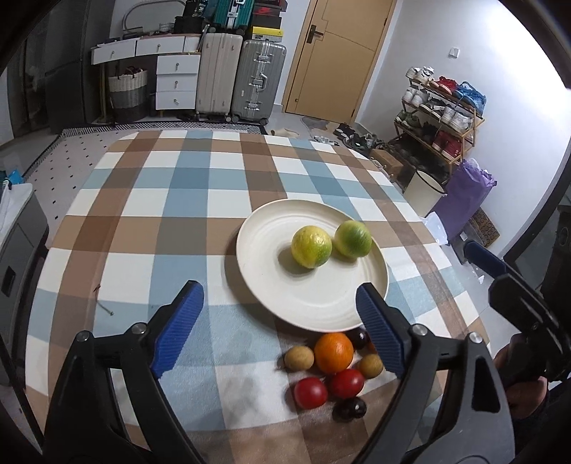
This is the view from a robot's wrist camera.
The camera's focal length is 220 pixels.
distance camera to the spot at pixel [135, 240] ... 0.25 metres
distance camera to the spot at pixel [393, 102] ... 2.05 metres
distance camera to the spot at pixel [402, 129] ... 1.60 metres
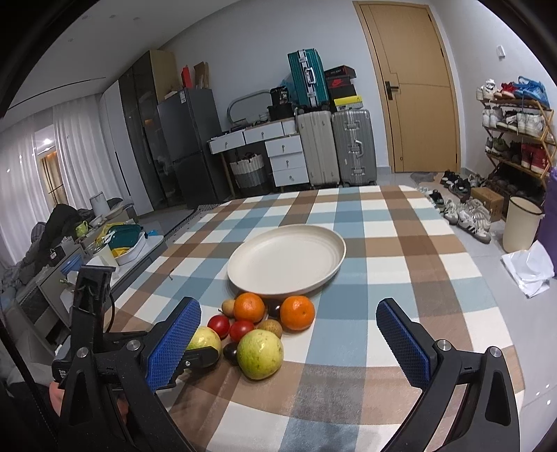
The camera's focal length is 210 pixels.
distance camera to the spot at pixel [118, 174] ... 2.85 metres
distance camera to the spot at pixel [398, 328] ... 0.08 metres
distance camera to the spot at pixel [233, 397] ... 0.18 metres
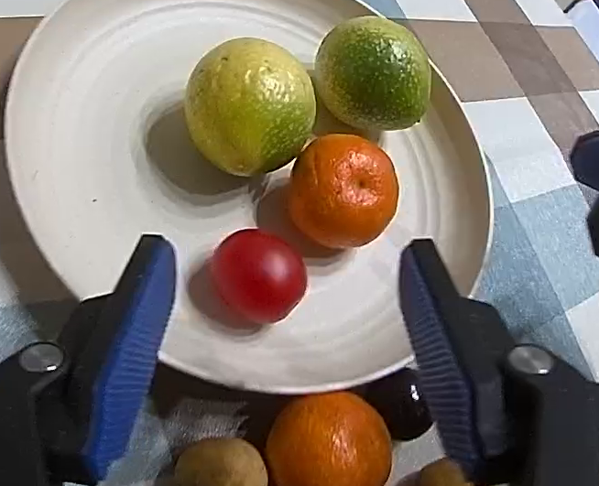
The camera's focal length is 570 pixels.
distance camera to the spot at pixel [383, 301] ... 0.23 metres
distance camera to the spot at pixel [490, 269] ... 0.27 metres
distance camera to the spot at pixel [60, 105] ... 0.21 metres
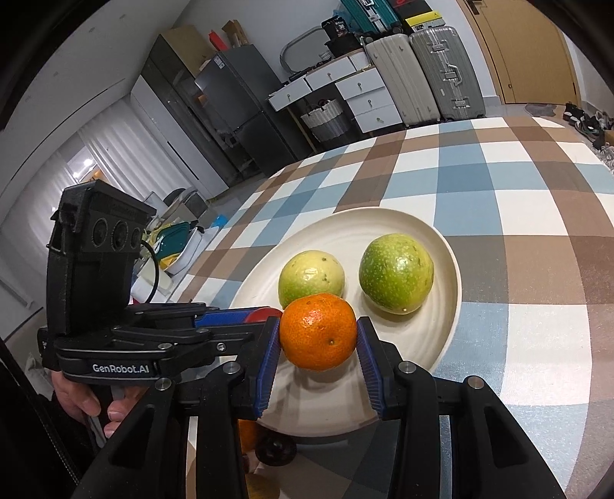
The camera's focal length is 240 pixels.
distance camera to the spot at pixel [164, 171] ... 3.08 metres
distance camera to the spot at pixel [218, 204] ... 3.31 metres
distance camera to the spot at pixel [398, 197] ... 0.25 metres
